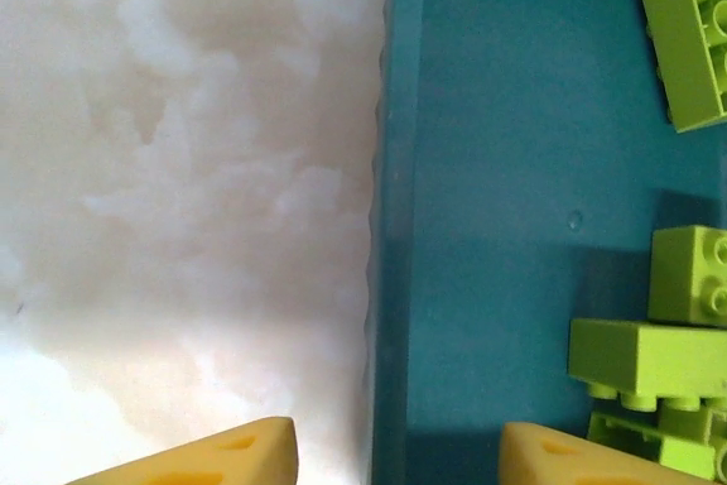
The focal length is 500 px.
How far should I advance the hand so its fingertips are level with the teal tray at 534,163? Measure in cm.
9.6 cm
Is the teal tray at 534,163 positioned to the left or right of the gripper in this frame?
Right
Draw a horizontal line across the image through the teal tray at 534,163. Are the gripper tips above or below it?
Below
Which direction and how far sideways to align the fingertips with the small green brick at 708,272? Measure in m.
0.100 m to the right
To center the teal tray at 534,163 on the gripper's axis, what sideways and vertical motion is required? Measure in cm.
4.5 cm to the right, 2.9 cm up
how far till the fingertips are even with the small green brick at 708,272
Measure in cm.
7.4 cm
